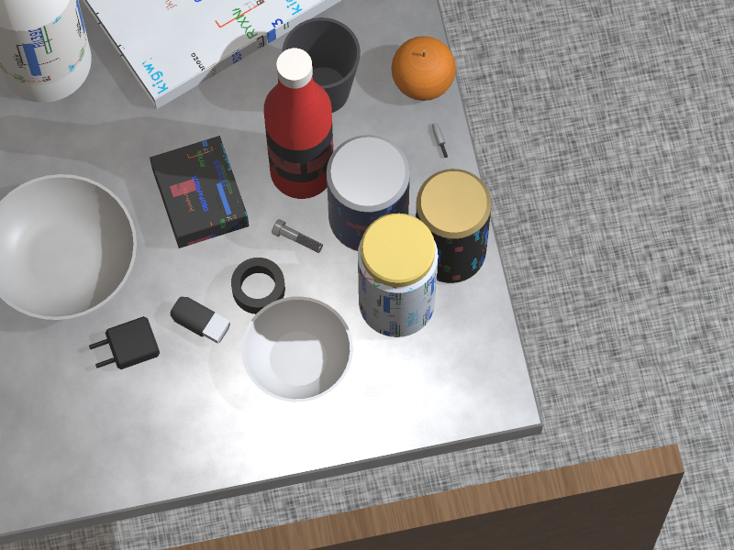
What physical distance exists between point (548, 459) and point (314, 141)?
786mm

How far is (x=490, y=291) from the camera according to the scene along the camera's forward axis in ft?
7.675

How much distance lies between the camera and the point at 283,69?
2164mm

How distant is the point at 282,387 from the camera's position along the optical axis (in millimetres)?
2300

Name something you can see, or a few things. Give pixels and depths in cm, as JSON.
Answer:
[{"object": "bolt", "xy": [295, 236], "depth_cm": 234.6}, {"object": "box", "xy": [199, 192], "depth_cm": 234.4}]

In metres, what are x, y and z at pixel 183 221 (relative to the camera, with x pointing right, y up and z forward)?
(-0.167, 0.049, 2.334)

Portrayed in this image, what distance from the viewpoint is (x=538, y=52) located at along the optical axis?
3.101 m

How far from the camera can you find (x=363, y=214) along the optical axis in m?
2.261

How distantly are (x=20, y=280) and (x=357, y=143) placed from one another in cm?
33.8

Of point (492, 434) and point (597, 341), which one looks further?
point (597, 341)

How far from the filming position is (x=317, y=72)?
241.2cm

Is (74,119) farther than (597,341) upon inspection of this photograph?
No

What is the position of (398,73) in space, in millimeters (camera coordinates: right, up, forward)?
(29, 187, 2370)

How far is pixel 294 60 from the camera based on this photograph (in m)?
2.167

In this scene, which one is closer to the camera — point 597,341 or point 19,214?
point 19,214

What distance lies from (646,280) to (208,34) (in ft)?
2.608

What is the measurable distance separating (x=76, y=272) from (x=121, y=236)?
0.053m

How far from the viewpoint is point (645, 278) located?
118.07 inches
